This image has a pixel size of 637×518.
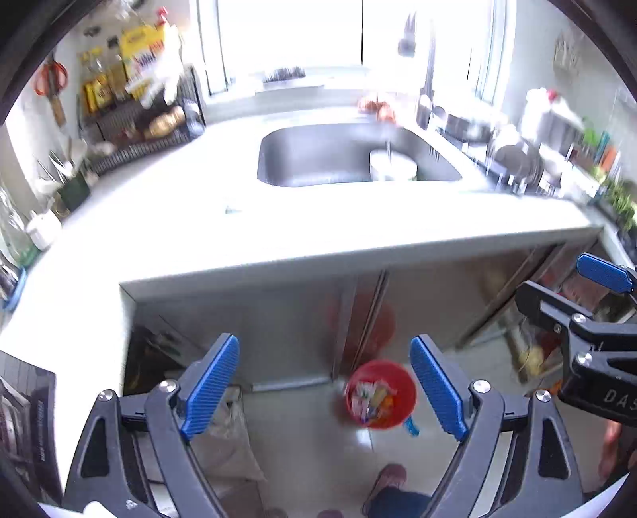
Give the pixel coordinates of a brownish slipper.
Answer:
[388,480]

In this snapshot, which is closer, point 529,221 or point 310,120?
point 529,221

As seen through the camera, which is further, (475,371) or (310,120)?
(475,371)

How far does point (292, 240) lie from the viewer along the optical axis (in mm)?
287

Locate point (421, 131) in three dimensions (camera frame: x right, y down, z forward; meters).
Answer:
(0.268, -0.368, 0.544)

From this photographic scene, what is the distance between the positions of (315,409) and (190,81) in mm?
1157

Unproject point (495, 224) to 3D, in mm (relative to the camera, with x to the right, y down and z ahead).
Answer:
(271, -68, 308)

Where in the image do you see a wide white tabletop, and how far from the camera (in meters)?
[279,235], 0.293 meters

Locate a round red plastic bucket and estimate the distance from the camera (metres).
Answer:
(402, 383), 0.751 metres

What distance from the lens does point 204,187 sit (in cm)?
37.9

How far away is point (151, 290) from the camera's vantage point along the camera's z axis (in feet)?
0.921

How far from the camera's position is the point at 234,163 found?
42.7 cm

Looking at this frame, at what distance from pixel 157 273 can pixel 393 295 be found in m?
0.385

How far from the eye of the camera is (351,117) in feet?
1.975

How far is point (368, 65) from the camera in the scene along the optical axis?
0.611 metres

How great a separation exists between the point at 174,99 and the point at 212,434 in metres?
0.999

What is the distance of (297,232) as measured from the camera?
297mm

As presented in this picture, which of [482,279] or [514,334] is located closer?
[482,279]

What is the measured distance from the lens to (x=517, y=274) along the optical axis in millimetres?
497

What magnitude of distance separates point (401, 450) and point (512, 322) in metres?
0.751
